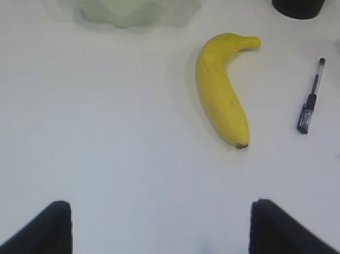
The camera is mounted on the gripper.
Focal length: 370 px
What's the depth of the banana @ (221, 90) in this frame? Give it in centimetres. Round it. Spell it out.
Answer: forty-four centimetres
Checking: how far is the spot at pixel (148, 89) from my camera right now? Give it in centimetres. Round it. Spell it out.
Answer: forty-eight centimetres
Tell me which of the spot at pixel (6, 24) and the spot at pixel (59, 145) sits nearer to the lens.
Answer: the spot at pixel (59, 145)
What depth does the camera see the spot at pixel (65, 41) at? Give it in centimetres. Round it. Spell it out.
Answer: fifty-two centimetres
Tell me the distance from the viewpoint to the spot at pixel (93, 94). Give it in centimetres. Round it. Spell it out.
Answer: forty-six centimetres
